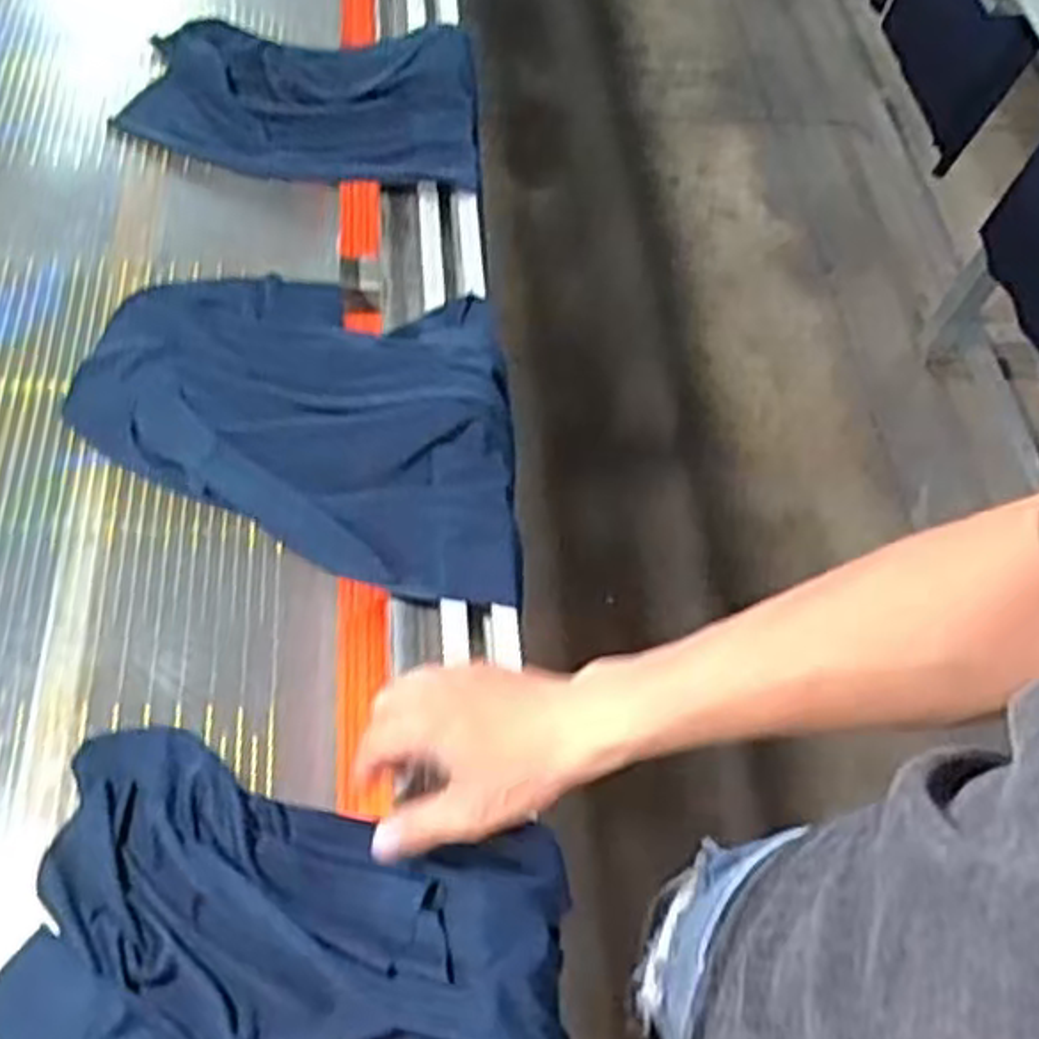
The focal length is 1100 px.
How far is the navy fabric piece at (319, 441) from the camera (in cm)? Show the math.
Edges: (60, 412), (513, 461)
Physical size ≈ 34.4 cm
Size in the image = sqrt((513 - 60)^2 + (461 - 412)^2) = 456 px
Distance = focal length * physical size / size in the image = 1100 * 34.4 / 456 = 83.0 cm
